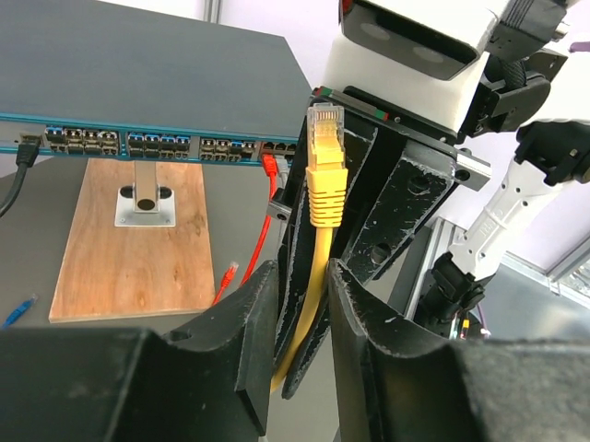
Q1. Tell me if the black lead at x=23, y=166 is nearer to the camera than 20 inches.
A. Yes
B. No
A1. A

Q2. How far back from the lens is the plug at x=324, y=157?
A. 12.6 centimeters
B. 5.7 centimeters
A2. A

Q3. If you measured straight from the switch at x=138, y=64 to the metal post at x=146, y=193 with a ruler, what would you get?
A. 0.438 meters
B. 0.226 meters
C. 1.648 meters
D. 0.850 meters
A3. B

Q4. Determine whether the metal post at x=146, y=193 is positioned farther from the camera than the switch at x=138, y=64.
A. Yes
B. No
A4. A

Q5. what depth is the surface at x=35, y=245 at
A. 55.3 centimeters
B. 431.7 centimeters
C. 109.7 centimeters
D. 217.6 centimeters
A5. A

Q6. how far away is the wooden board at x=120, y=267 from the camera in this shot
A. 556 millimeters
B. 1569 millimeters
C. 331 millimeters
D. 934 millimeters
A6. A

